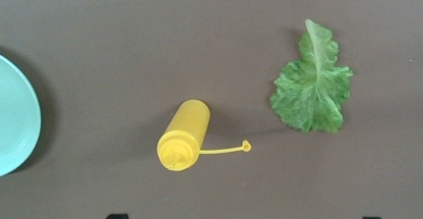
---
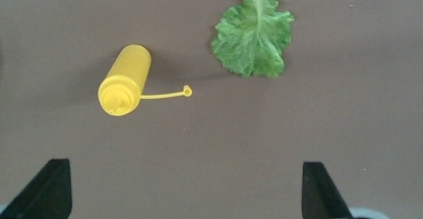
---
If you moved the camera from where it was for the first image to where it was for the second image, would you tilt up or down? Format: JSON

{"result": "down"}

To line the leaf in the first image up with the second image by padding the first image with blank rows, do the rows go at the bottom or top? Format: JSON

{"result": "bottom"}

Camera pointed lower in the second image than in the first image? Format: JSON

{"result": "yes"}

